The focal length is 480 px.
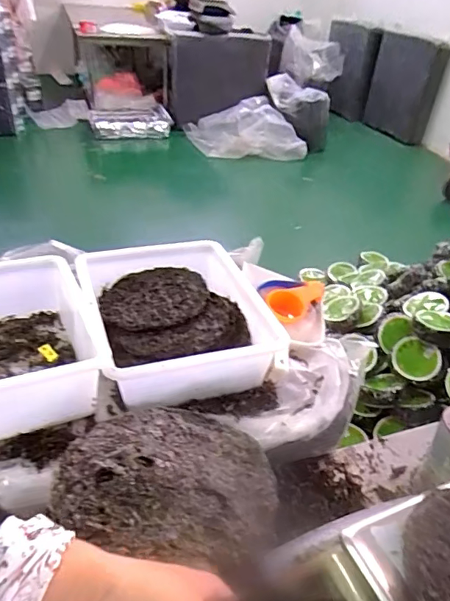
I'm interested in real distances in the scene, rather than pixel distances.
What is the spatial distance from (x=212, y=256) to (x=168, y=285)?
118 mm

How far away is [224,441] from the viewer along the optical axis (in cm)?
49.0

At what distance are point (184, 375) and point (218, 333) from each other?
0.443ft

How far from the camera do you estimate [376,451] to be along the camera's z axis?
0.928 meters

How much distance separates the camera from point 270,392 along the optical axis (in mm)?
781

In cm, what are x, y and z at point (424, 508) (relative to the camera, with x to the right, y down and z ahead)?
(20.1, 21.0, 46.0)

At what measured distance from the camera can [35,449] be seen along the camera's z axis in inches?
25.21

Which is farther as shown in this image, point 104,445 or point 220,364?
point 220,364

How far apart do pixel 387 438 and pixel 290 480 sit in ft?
0.888

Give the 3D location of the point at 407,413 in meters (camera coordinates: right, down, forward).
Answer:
(0.646, 0.402, 1.651)

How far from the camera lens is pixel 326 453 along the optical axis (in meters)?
0.900

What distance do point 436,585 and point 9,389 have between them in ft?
1.688

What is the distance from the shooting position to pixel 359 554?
45.0 cm

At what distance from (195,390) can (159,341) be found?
0.112 m

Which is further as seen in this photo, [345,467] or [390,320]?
[390,320]

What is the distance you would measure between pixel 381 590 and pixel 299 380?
410 millimetres

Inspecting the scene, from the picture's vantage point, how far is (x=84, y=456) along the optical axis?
1.460 feet

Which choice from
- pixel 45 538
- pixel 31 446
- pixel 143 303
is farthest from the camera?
pixel 143 303

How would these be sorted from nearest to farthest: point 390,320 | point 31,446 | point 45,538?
1. point 45,538
2. point 31,446
3. point 390,320

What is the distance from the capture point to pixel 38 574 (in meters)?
0.281

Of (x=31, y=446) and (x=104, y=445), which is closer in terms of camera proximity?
(x=104, y=445)

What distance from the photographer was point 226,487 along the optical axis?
1.439ft

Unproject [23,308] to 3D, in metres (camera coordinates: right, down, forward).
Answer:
(-0.378, 0.018, 0.911)
